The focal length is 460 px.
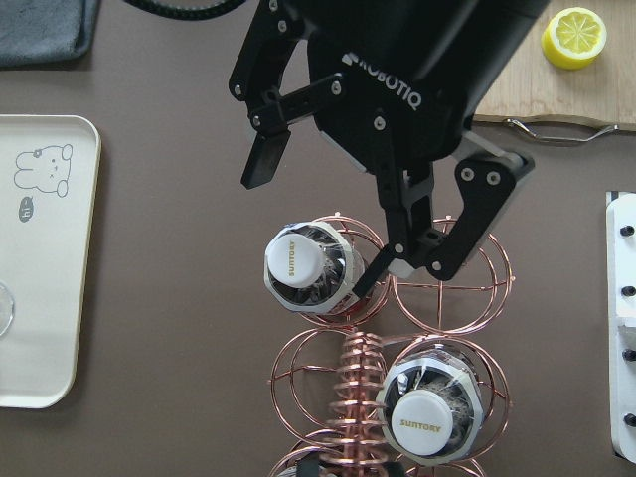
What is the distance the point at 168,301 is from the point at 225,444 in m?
0.153

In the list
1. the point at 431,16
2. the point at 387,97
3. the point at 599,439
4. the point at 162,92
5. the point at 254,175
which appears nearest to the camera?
the point at 431,16

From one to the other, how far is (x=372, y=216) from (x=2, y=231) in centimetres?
39.6

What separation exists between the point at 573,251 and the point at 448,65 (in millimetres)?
384

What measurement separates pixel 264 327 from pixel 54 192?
272mm

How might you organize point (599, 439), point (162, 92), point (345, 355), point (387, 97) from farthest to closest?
1. point (162, 92)
2. point (599, 439)
3. point (345, 355)
4. point (387, 97)

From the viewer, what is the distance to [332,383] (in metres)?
0.458

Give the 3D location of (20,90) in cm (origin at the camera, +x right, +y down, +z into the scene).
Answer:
(-33.8, -17.1, 52.2)

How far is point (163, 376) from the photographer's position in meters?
0.465

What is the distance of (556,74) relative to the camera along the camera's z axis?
1.610ft

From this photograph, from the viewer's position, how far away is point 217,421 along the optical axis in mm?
456

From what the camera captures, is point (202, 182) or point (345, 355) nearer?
point (345, 355)

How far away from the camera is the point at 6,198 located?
0.500 m

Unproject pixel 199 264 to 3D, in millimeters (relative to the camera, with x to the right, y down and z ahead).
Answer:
(-124, 25, 482)

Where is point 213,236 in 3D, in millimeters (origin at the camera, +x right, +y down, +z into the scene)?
(-111, -5, 487)

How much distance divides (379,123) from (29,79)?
20.07 inches

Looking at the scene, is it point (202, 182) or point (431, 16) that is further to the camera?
point (202, 182)

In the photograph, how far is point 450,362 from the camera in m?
0.280

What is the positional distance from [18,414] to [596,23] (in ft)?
2.344

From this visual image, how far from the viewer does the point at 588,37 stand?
1.557ft

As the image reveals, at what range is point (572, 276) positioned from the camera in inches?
18.35

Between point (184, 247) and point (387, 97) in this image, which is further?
point (184, 247)

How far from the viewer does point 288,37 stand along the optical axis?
194 millimetres
